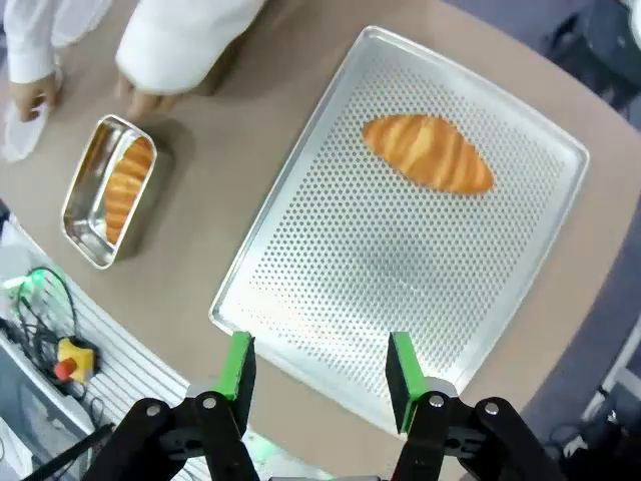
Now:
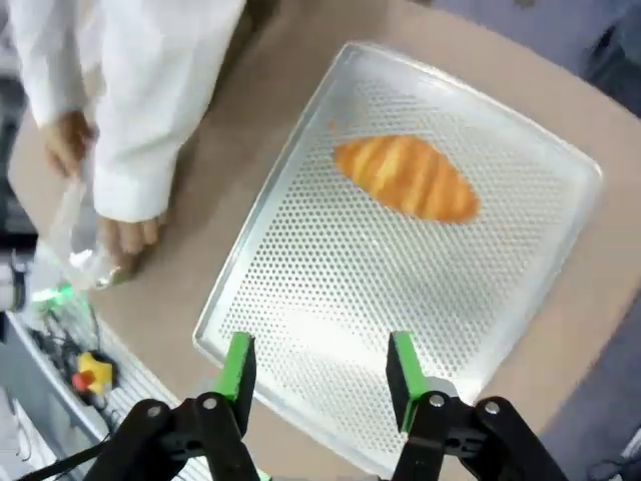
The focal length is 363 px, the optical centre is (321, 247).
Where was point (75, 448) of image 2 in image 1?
[55, 442]
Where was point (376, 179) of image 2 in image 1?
[409, 152]
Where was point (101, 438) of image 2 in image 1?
[88, 432]
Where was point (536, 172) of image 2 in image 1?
[536, 153]
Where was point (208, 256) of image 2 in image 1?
[223, 227]
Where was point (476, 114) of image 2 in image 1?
[486, 100]
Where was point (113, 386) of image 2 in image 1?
[95, 372]
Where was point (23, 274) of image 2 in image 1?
out of view
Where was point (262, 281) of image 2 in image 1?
[286, 252]
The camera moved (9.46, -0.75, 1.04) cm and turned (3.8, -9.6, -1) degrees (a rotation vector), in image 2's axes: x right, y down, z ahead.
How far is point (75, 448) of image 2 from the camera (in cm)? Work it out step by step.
In image 1: (55, 442)
Lens distortion: too large to triangulate
Depth by eye ≈ 73.5 cm
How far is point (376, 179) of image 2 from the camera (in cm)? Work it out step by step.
In image 1: (409, 152)
Lens distortion: small
Corrected for the turn = (409, 152) rotated by (-3.8, 9.6, 1) degrees = (476, 175)
Parallax in x = 476 - 376 = 100 px
Pixels from centre = 476 - 321 = 155 px
Depth = (focal length × move right - pixels from centre × move ahead) / parallax = (363 × 9.46 - 155 × 1.04) / 100 = (3433.98 - 161.2) / 100 = 3272.78 / 100 = 32.7 cm
